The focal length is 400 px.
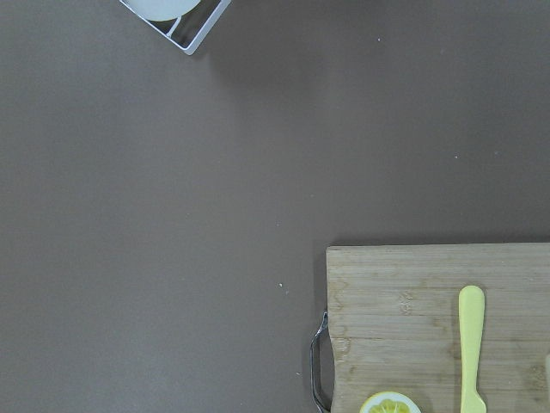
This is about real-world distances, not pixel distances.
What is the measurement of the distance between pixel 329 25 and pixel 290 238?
213 mm

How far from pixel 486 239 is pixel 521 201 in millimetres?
47

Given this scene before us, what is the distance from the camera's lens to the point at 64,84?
0.43 m

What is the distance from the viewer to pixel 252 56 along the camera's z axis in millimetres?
403

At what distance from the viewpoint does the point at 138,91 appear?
0.42 m

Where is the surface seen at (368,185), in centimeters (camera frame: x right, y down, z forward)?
(9.0, -2.3, 38.9)

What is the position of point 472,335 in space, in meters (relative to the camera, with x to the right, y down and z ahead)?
(0.176, 0.114, 0.357)

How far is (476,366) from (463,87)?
0.844ft

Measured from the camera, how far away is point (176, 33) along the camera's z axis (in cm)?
40.5

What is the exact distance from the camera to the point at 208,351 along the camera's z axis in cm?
41.2

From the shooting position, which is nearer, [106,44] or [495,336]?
[495,336]

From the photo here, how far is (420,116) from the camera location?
15.05 inches

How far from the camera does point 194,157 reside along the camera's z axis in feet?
1.35

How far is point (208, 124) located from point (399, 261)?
9.10 inches

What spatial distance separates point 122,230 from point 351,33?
0.31 m

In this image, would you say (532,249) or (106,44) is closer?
(532,249)

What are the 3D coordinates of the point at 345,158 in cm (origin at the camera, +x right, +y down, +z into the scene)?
(6.9, -4.9, 39.2)

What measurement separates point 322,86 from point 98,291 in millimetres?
316

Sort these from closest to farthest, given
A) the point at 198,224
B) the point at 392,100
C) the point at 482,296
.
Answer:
the point at 482,296
the point at 392,100
the point at 198,224

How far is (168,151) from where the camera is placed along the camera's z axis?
41.5 centimetres

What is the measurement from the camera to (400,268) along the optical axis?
0.37 meters

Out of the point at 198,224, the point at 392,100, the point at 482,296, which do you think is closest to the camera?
the point at 482,296

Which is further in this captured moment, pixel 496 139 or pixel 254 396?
pixel 254 396
